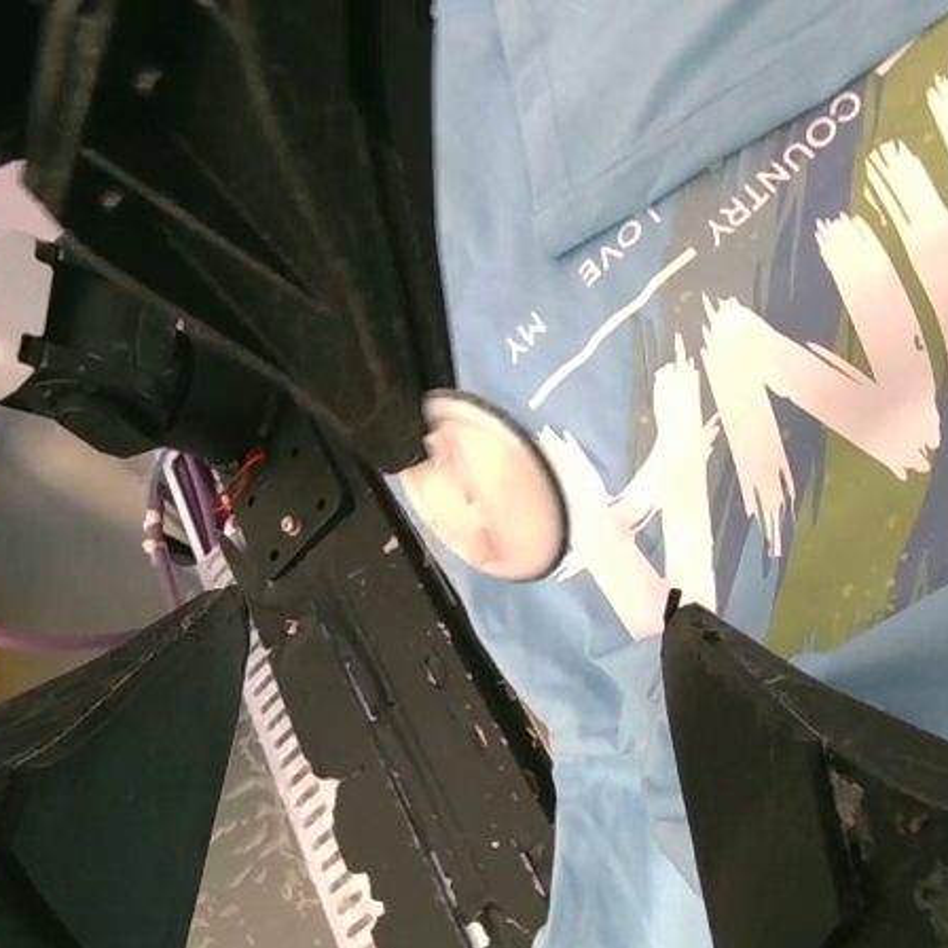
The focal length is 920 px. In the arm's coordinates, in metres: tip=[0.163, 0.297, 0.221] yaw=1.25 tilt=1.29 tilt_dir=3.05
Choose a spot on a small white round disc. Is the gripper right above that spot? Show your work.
Small white round disc: pixel (485, 491)
Spot straight below the gripper: (817, 716)
Error right in the image ≈ -0.006 m
Error up in the image ≈ 0.028 m
Image right, in the arm's axes = (cos(yaw), sin(yaw)) = (cos(1.25), sin(1.25)) = (0.315, 0.949)
Image up, in the arm's axes = (-sin(yaw), cos(yaw)) = (-0.949, 0.315)
Move = error right · image right + error up · image up = -0.006 · (0.315, 0.949) + 0.028 · (-0.949, 0.315) = (-0.028, 0.003) m
Goal = tip + move = (0.163, 0.297) + (-0.028, 0.003) = (0.135, 0.300) m
Length of the move = √((-0.028)² + 0.003²) = 0.028 m
Lined up (within 0.02 m)? 0.028 ≥ 0.02, so no
